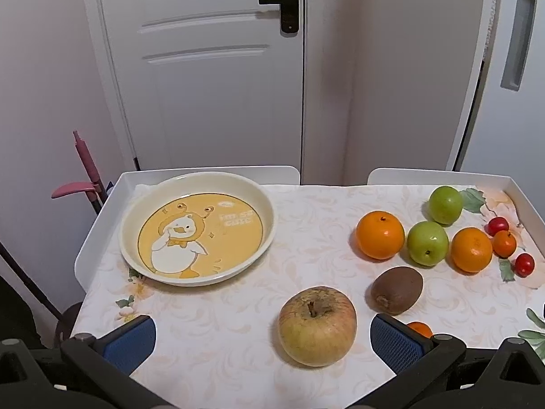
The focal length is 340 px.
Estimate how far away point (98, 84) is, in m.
1.122
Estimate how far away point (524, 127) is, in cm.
46.0
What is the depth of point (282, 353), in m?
0.314
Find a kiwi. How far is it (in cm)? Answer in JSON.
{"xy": [395, 290], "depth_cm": 32.0}
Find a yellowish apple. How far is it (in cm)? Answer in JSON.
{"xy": [318, 320], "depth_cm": 27.2}
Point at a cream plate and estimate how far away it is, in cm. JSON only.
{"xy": [201, 227], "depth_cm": 43.2}
